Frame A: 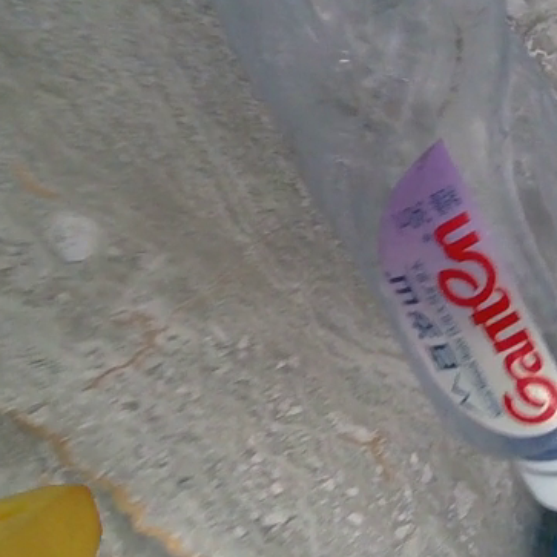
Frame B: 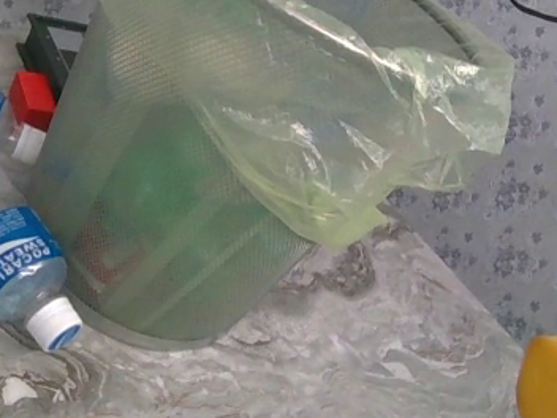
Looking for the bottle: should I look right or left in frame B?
left
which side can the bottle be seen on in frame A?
right
